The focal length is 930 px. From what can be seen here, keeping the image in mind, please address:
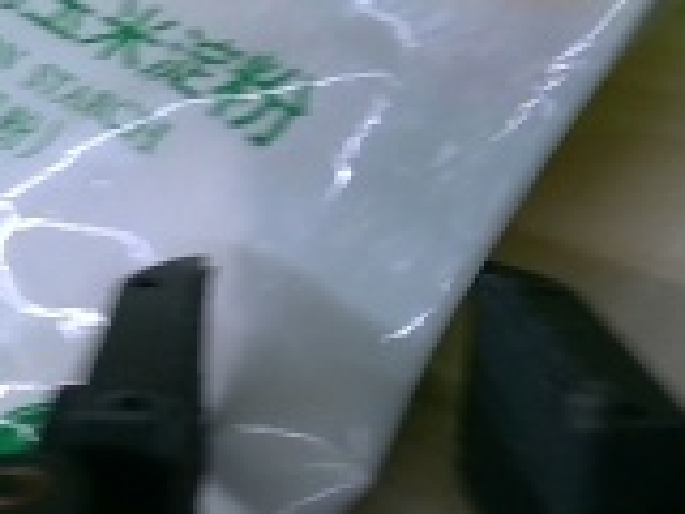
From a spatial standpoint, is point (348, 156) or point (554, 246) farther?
point (554, 246)

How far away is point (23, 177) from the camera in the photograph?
9.8cm

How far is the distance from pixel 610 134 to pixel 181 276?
0.07m

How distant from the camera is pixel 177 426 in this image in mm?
69

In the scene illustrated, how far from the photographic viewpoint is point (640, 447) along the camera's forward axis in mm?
72

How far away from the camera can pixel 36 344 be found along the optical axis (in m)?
0.09

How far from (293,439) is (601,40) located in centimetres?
4.9

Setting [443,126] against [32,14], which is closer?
[443,126]

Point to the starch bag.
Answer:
(156, 156)

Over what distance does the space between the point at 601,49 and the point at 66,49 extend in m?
0.06

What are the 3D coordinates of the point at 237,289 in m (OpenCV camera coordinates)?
(-0.011, 0.003, 0.094)

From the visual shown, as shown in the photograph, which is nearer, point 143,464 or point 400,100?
point 143,464

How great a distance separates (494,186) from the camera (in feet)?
0.31

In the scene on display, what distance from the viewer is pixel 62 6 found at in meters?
0.13

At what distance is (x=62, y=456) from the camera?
6.8cm

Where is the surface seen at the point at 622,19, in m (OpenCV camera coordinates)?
(0.027, -0.023, 0.093)

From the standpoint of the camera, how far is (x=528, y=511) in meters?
0.08

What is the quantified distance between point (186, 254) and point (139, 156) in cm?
1.3
